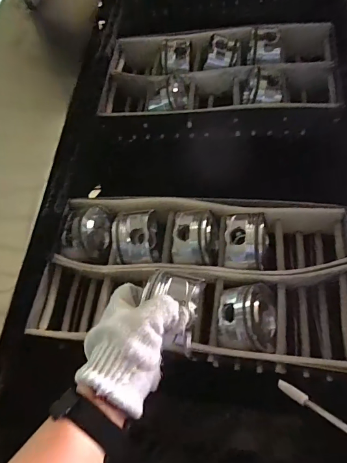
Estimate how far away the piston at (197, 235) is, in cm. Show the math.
Edges: (194, 211), (194, 265)
Real span ≈ 7.6 cm
Apparent span = 265 - 211 = 54 px
Focal length ≈ 360 px
Distance from the camera = focal length * real span / apparent span = 360 * 7.6 / 54 = 50.7 cm
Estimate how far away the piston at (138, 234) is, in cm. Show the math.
Edges: (134, 212), (134, 264)
Real span ≈ 7.7 cm
Apparent span = 264 - 212 = 52 px
Distance from the camera = focal length * real span / apparent span = 360 * 7.7 / 52 = 53.3 cm
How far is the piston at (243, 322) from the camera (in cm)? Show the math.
Edges: (246, 285), (246, 350)
Real span ≈ 8.3 cm
Apparent span = 350 - 285 = 65 px
Distance from the camera = focal length * real span / apparent span = 360 * 8.3 / 65 = 46.0 cm
